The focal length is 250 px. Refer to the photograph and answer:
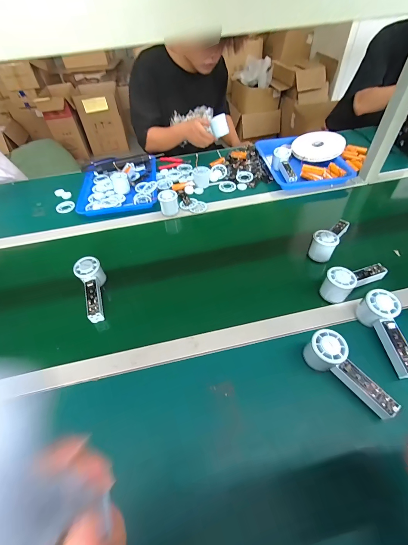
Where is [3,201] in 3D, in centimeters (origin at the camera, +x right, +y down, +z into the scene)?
(-69.3, -24.5, 87.8)

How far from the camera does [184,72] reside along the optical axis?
0.950 m

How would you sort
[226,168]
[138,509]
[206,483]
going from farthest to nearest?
[226,168] → [206,483] → [138,509]

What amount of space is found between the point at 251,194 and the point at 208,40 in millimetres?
526

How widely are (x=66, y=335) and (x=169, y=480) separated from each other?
851 mm

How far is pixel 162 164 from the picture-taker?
98.0 cm

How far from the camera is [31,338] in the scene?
36.60 inches

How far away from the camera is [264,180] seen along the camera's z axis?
2.880 ft

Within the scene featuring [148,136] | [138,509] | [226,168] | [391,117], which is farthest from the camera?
[148,136]

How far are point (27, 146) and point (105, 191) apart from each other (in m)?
1.970

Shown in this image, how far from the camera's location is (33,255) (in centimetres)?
94.3

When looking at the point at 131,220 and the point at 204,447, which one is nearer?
the point at 204,447

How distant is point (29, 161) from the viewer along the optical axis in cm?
228.3

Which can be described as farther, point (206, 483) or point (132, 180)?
point (132, 180)

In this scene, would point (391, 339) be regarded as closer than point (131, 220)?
Yes

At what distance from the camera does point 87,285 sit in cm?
56.7

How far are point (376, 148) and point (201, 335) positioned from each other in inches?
30.89

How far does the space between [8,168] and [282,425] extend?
137.1 centimetres

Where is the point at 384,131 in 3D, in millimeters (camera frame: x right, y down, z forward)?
(524, -408, 736)

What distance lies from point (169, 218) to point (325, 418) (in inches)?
24.90

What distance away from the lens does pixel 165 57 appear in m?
0.891

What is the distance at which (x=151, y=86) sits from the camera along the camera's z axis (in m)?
0.934

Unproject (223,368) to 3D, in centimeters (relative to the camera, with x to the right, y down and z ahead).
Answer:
(3.5, 17.4, 45.9)
